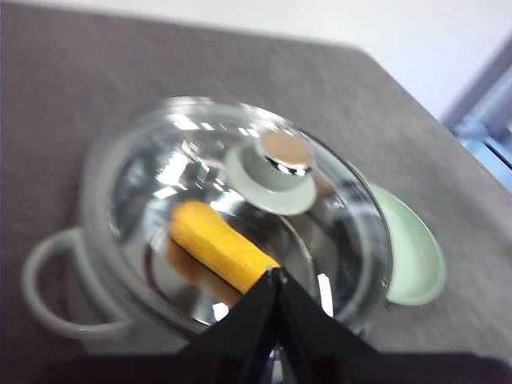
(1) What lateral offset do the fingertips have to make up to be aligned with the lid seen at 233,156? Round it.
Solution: left: 3 cm
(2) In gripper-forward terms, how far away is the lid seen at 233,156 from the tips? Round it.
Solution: 15 cm
